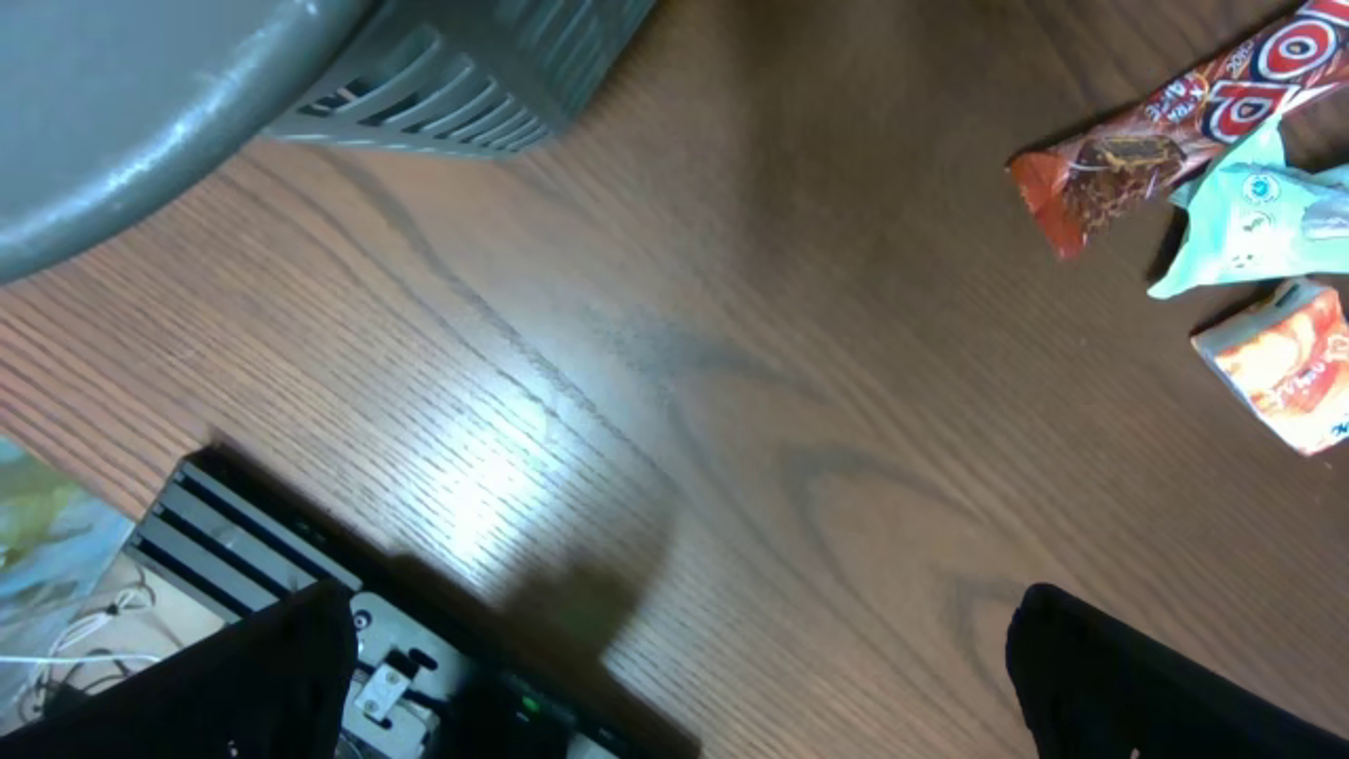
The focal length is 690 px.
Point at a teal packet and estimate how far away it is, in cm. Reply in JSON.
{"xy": [1267, 232], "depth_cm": 28.3}
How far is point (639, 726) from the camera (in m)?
0.367
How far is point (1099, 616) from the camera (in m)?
0.080
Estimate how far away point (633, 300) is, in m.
0.329
